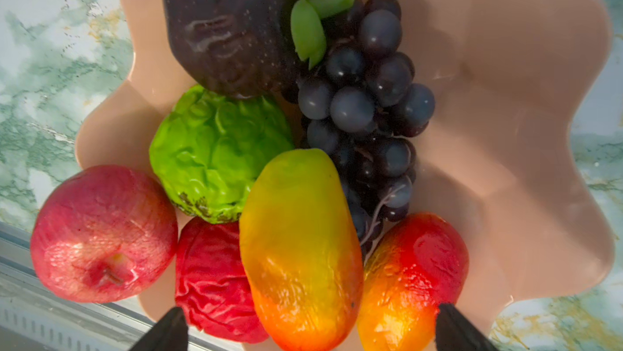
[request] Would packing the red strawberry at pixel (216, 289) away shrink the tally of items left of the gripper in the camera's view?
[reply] Yes
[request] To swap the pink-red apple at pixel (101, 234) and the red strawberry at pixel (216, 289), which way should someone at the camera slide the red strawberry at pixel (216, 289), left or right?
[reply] Left
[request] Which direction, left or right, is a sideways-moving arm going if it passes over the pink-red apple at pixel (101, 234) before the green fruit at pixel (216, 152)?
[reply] Right
